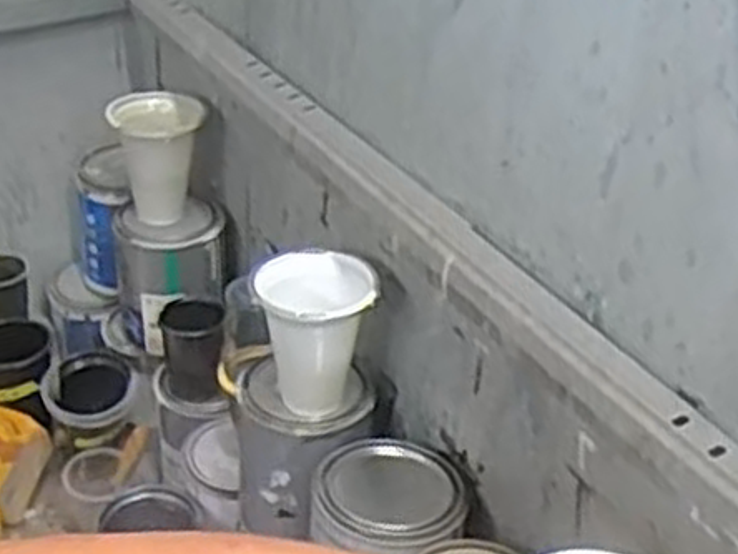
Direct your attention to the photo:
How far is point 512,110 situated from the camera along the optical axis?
0.726m

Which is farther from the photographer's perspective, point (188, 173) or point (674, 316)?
point (188, 173)

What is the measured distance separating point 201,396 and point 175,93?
0.302 metres

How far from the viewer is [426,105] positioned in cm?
81.1

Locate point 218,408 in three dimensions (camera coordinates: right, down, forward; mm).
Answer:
(-146, 127, 1124)

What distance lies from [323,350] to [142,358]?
38.2 centimetres

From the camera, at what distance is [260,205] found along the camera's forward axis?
112.5cm

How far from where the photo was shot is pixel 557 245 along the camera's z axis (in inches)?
27.72

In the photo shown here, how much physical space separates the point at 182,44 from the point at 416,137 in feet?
1.255

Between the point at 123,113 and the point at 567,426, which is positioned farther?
the point at 123,113

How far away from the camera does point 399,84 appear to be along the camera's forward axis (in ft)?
2.726

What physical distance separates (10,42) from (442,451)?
630 mm

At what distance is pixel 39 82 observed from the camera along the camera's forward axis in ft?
3.976

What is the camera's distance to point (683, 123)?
0.592 metres

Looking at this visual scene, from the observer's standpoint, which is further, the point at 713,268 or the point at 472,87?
the point at 472,87

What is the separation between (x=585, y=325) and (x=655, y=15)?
183 millimetres

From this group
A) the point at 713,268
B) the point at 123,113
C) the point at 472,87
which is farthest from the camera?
the point at 123,113

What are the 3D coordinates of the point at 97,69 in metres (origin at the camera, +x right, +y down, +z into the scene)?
(-0.289, -0.222, 1.225)

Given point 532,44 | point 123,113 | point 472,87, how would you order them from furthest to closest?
point 123,113
point 472,87
point 532,44

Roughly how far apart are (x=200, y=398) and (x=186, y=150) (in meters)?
0.240

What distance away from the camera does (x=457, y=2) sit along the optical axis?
73.6 cm

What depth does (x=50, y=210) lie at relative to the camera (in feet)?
4.304

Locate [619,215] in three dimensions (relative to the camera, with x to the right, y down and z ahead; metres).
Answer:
(0.133, -0.033, 0.648)
